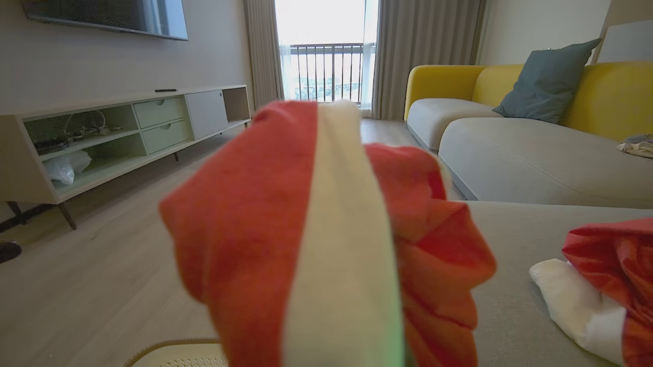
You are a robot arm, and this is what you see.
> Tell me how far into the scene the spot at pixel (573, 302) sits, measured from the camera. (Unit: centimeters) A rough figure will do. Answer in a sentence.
From the lens, the spot at pixel (573, 302) is about 24 centimeters away.
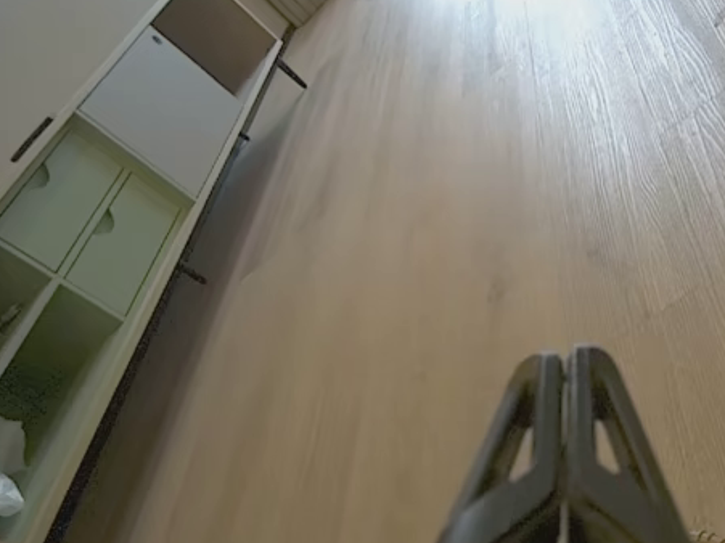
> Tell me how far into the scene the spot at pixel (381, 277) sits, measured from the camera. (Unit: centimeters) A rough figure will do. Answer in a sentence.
From the lens, the spot at pixel (381, 277) is about 136 centimeters away.
